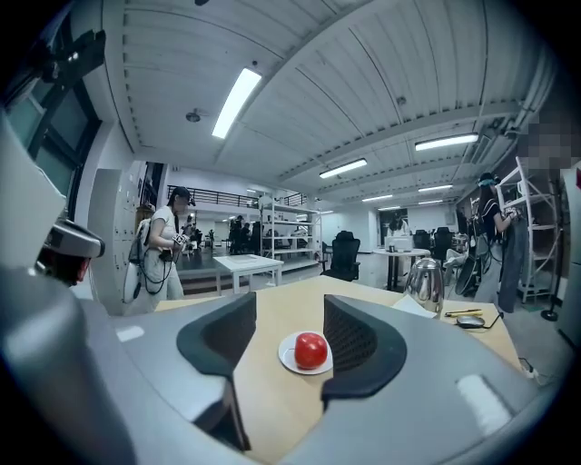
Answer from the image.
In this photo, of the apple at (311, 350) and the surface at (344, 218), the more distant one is the surface at (344, 218).
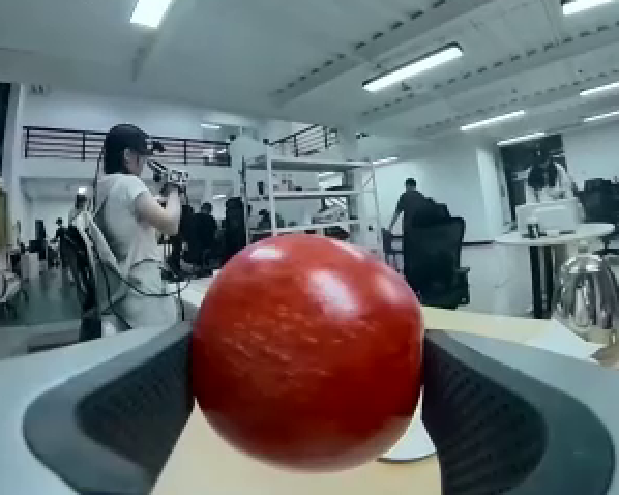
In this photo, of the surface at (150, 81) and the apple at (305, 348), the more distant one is the surface at (150, 81).
